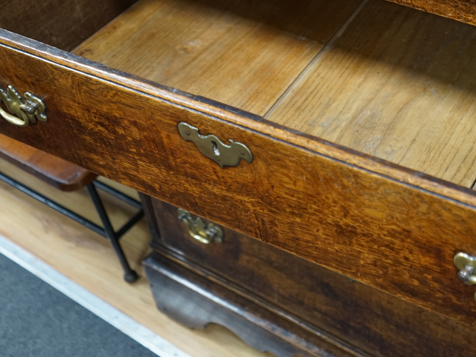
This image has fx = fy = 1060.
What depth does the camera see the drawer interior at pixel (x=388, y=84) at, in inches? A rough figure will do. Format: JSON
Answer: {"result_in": 47}
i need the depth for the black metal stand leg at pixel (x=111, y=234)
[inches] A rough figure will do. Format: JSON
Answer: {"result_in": 58}
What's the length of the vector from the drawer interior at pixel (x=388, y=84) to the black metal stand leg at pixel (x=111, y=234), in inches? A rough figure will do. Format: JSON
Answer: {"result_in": 20}
